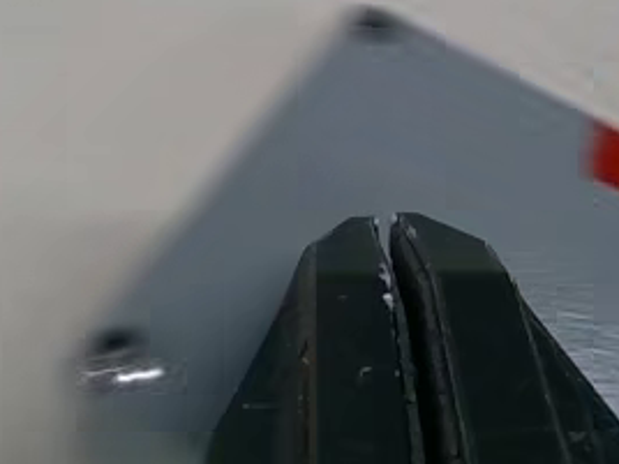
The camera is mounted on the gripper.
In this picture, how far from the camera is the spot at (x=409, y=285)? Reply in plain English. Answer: The camera sees the spot at (x=409, y=285) at a depth of 0.077 metres.
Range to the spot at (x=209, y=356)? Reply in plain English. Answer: Seen from the camera, the spot at (x=209, y=356) lies at a depth of 0.092 metres.
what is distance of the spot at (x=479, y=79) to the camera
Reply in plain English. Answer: Seen from the camera, the spot at (x=479, y=79) lies at a depth of 0.122 metres.
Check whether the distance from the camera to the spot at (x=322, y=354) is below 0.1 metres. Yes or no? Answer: yes
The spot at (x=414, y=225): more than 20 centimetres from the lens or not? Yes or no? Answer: no
